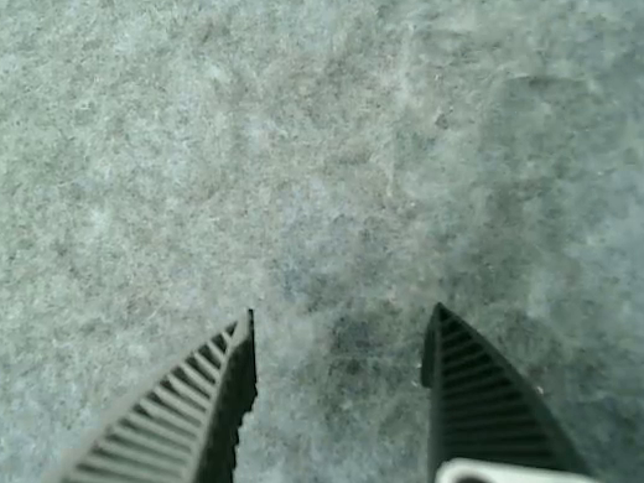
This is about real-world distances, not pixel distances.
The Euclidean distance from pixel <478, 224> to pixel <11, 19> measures 7 in.
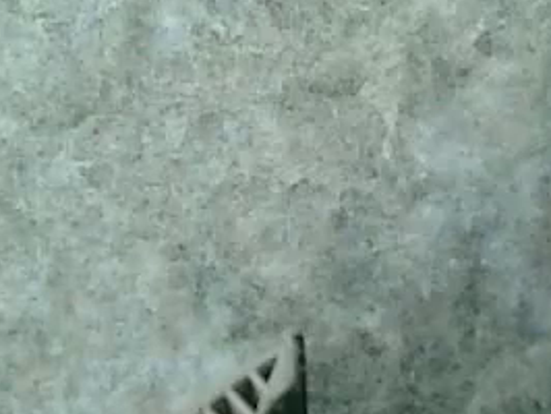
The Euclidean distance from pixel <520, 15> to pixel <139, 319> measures 3 in.
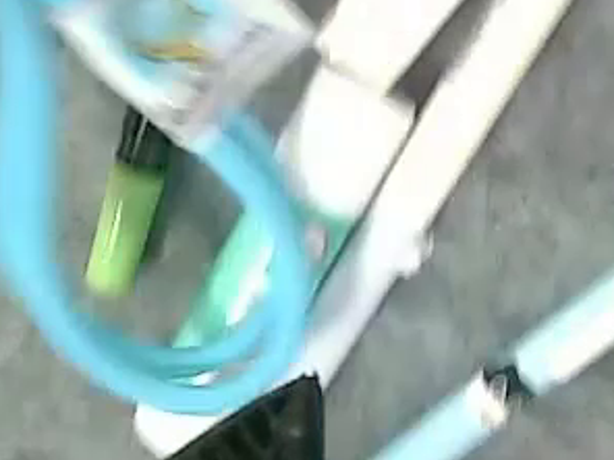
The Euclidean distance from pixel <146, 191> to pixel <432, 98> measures 2 in.
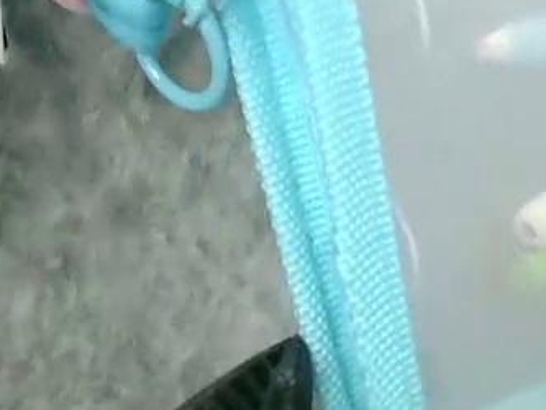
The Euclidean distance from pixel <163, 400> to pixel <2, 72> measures 4 in.
